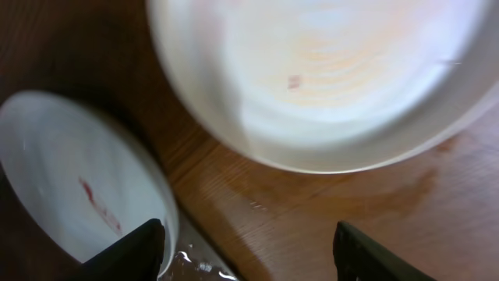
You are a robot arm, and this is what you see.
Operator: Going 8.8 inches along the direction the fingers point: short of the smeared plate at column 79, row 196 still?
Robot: no
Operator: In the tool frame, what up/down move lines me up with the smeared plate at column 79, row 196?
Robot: 3.1 inches down
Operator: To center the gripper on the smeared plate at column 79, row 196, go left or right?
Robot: left
